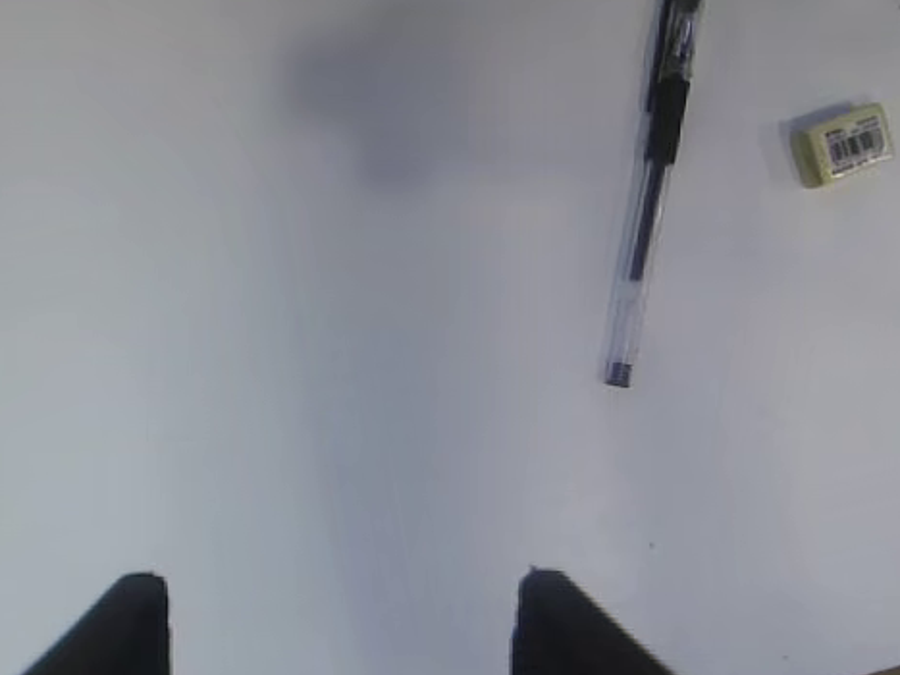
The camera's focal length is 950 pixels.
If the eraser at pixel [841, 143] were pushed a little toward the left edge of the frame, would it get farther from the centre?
no
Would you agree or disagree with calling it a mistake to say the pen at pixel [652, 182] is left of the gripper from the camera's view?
agree
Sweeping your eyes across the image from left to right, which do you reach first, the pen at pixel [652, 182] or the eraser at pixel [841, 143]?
the pen
